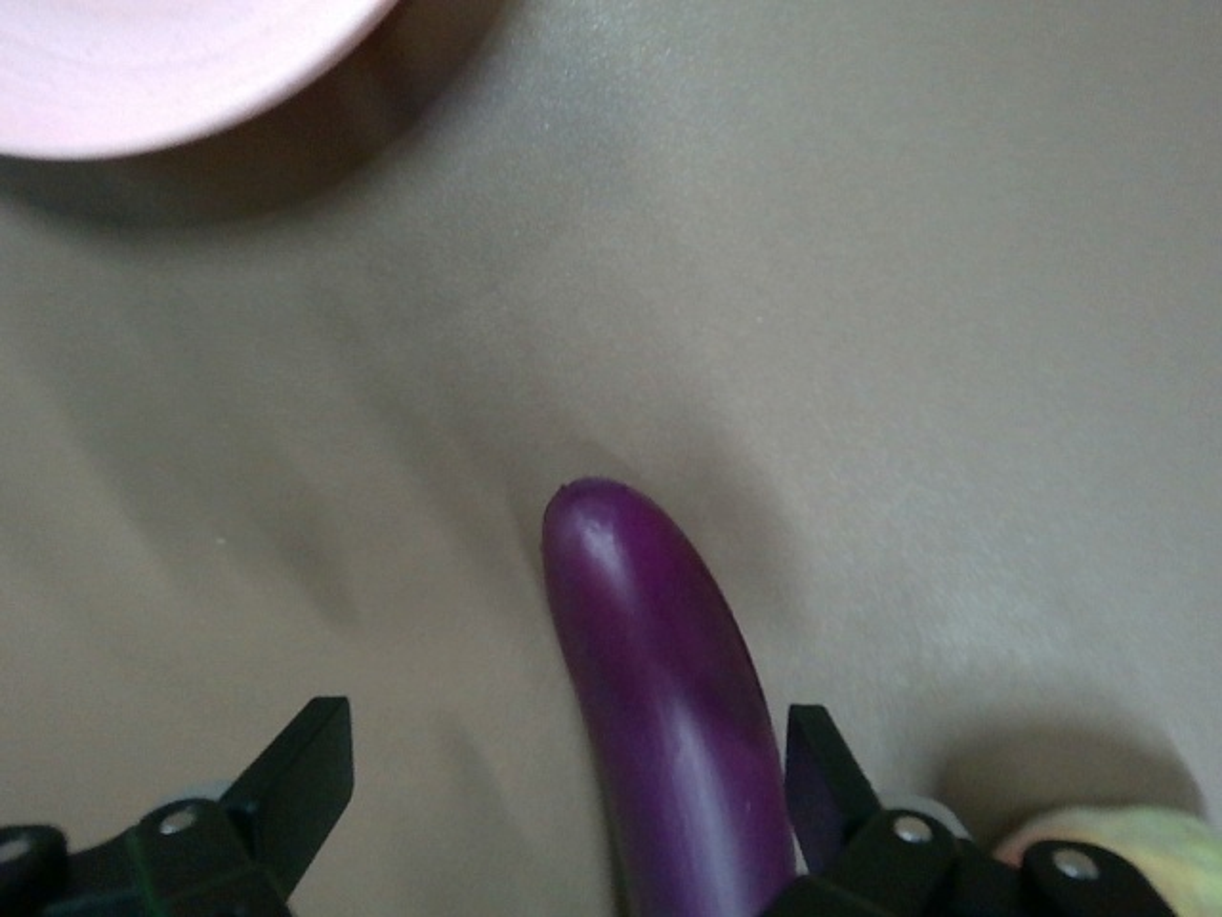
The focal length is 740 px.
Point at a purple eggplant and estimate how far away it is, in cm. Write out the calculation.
Pixel: (652, 640)
Edge pixels: (584, 720), (754, 675)
Size in pixels = √((754 − 584)² + (720 − 675)²) = 176 px
Physical size ≈ 3.9 cm
Distance from the camera = focal length × physical size / size in pixels = 740 × 3.9 / 176 = 16.4 cm
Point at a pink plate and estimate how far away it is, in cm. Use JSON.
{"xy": [104, 77], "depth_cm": 15.8}
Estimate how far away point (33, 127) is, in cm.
15.2
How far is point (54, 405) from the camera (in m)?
0.186
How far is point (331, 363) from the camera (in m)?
0.178
